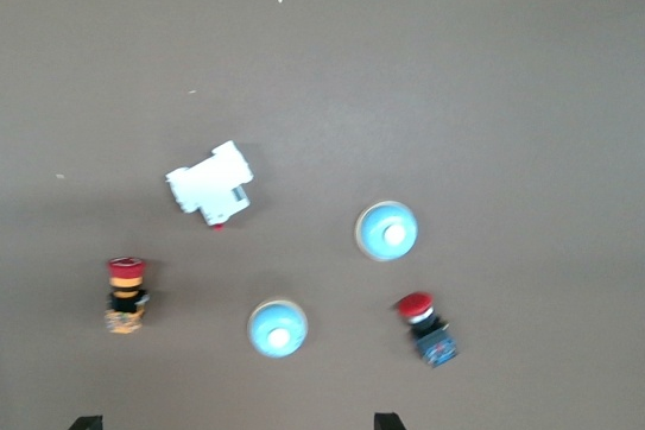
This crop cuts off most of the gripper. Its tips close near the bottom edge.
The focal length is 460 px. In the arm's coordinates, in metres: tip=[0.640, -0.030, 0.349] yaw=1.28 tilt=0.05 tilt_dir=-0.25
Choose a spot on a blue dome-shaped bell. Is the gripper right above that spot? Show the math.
Blue dome-shaped bell: pixel (386, 227)
Spot straight below the gripper: (255, 256)
Offset right in the image ~ 0.137 m
Offset up in the image ~ 0.035 m
Image right, in the arm's axes = (cos(yaw), sin(yaw)) = (cos(1.28), sin(1.28)) = (0.287, 0.958)
Image up, in the arm's axes = (-sin(yaw), cos(yaw)) = (-0.958, 0.287)
Move = offset right * image right + offset up * image up = 0.137 * (0.287, 0.958) + 0.035 * (-0.958, 0.287) = (0.006, 0.141) m
Target = tip + move = (0.640, -0.030) + (0.006, 0.141) = (0.646, 0.111) m
Length of the move = sqrt(0.006**2 + 0.141**2) = 0.141 m
Lined up (within 0.02 m)? 0.141 >= 0.02, so no
